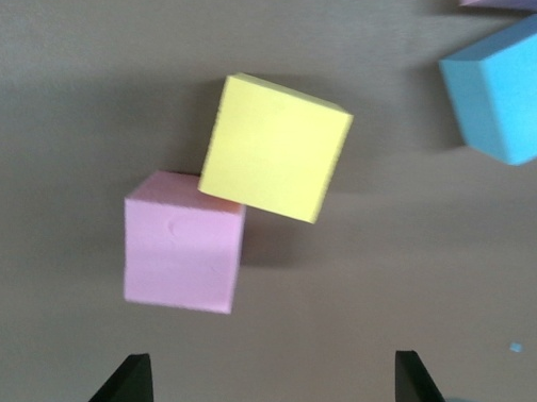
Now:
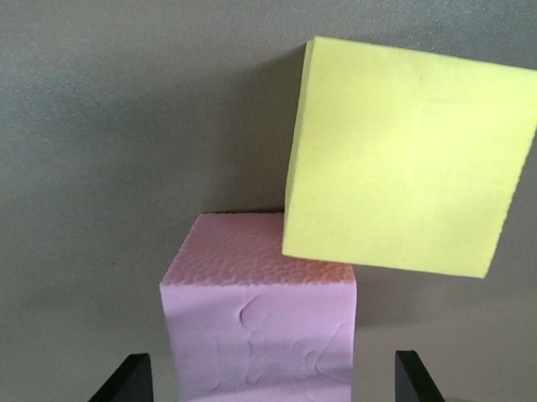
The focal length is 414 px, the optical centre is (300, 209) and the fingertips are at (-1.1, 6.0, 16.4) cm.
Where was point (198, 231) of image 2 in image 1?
[154, 178]
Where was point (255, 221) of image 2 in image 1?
[189, 179]
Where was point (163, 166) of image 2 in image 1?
[138, 134]
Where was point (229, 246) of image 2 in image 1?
[171, 188]
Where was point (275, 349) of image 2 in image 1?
[187, 250]
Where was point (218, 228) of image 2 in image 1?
[167, 178]
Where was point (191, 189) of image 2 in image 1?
[153, 152]
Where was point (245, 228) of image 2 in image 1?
[183, 181]
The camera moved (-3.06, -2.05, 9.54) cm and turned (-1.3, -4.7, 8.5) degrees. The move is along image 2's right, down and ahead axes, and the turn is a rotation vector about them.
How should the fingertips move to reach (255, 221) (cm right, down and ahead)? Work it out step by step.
Same point in image 1: (189, 179)
Lens distortion: small
Corrected for the turn = (189, 179) rotated by (1.3, 4.7, -8.5) degrees = (221, 184)
Shift in y = 184 - 221 = -37 px
Pixels from centre = 184 - 209 = -25 px
Depth = (focal length × move down - pixels from centre × move ahead) / shift = (414 × (-2.05) - (-25) × 9.54) / (-37) = (-848.7 - (-238.5)) / (-37) = -610.2 / (-37) = 16.5 cm
Right of the camera = (x - centre x) × depth / focal length = (255 - 300) × 16.5 / 414 = -1.8 cm
Down from the camera = (y - centre y) × depth / focal length = (221 - 209) × 16.5 / 414 = 0.5 cm
Offset = (right, down, depth) - fingertips = (-1.8, 0.5, 16.5) - (-1.1, 6.0, 16.4) = (-0.7, -5.5, 0.1) cm
If I closed now, would that point be between the fingertips? no
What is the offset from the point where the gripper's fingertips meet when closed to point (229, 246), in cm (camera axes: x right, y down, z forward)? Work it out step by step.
Same point in image 1: (171, 188)
Lens distortion: small
Corrected for the turn = (171, 188) rotated by (1.3, 4.7, -8.5) degrees = (205, 196)
Shift in y = 196 - 246 = -50 px
Pixels from centre = 196 - 209 = -13 px
Depth = (focal length × move down - pixels from centre × move ahead) / shift = (414 × (-2.05) - (-13) × 9.54) / (-50) = (-848.7 - (-124.02)) / (-50) = -724.68 / (-50) = 14.5 cm
Right of the camera = (x - centre x) × depth / focal length = (229 - 300) × 14.5 / 414 = -2.5 cm
Down from the camera = (y - centre y) × depth / focal length = (246 - 209) × 14.5 / 414 = 1.3 cm
Offset = (right, down, depth) - fingertips = (-2.5, 1.3, 14.5) - (-1.1, 6.0, 16.4) = (-1.4, -4.7, -1.9) cm
If I closed now, would that point be between the fingertips? no
